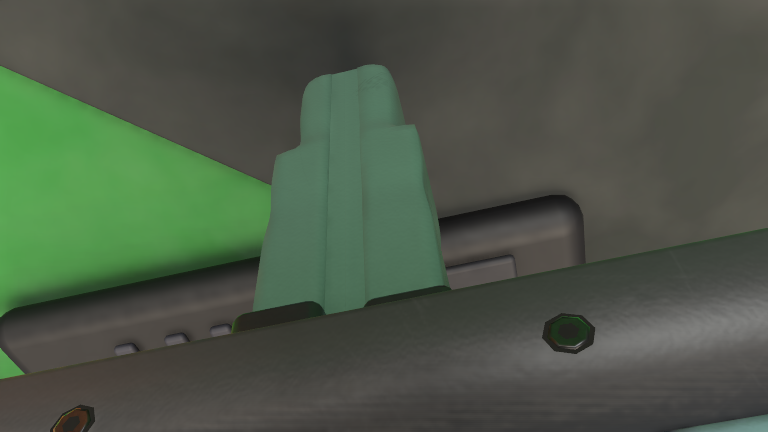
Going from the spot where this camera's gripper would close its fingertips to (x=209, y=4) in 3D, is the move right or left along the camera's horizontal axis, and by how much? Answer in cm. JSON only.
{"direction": "left", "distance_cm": 3.4}

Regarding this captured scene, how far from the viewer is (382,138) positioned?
117mm

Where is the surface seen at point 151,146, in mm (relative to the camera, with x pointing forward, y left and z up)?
(176, 64, 19)

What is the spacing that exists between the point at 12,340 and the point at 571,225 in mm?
175

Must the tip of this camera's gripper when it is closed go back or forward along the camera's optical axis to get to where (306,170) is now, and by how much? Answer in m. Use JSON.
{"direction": "back", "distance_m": 0.036}

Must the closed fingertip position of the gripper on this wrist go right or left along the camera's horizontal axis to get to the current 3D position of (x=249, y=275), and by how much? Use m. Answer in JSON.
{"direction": "left", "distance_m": 0.034}

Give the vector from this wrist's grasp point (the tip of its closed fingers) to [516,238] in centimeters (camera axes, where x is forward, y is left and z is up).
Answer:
(3.3, -4.5, -3.2)

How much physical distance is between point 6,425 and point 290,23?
0.11m

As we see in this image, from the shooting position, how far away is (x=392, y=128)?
11.9 centimetres

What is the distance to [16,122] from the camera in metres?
0.17

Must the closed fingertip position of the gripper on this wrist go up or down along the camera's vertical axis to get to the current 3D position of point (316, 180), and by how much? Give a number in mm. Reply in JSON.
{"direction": "down", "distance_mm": 19}

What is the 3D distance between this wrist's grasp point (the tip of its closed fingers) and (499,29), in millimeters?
40

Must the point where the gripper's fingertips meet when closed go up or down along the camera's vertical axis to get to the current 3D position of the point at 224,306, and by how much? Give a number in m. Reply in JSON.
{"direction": "down", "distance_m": 0.053}

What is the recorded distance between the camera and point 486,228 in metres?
0.18

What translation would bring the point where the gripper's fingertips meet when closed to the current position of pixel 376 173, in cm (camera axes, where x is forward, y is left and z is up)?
(-4.2, -0.5, -1.8)

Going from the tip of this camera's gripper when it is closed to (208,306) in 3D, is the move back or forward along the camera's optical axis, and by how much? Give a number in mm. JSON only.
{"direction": "forward", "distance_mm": 44}

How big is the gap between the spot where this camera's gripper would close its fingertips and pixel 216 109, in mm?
40

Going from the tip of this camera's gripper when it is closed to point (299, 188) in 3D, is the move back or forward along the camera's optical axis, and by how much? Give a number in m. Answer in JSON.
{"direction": "back", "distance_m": 0.040}

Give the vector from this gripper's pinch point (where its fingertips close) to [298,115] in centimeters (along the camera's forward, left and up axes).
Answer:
(1.8, 1.6, 0.1)
